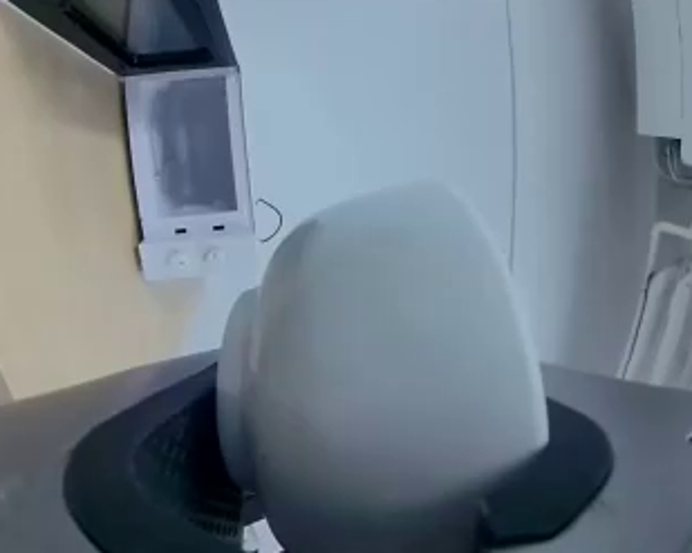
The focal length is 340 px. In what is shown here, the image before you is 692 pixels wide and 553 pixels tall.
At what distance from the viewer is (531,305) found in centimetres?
170.0

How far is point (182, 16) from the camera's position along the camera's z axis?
1.022 ft

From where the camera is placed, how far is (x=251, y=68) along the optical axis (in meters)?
0.95

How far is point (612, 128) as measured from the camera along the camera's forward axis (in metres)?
1.40

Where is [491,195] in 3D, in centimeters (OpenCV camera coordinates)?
(63.0, -32.3, 136.6)

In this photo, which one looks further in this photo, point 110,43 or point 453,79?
point 453,79

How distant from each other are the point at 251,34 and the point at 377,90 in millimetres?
487

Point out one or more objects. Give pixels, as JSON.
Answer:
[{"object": "bowl", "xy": [384, 372]}]

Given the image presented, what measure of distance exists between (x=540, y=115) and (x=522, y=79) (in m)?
0.19

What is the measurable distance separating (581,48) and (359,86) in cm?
116.2

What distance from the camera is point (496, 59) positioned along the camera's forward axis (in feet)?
3.66

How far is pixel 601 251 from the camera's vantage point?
1.70m

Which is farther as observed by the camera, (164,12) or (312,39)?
(312,39)

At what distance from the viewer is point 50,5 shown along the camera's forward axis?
0.22 meters

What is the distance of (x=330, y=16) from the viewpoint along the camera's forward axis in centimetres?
92.2

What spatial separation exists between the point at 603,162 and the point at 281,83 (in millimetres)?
1654

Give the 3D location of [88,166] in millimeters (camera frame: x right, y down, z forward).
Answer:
(-392, -144, 415)
